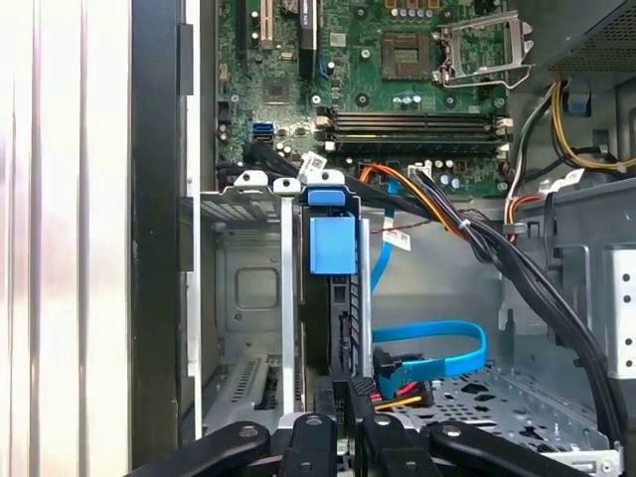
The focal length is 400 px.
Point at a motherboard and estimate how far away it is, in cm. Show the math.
Pixel: (334, 79)
Edges: (220, 98), (506, 98)
Size in the image = 506 - 220 = 286 px
Physical size: about 24.1 cm
Depth = focal length * physical size / size in the image = 400 * 24.1 / 286 = 33.7 cm
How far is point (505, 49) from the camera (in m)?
0.326
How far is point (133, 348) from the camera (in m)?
0.159
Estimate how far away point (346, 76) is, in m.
0.328
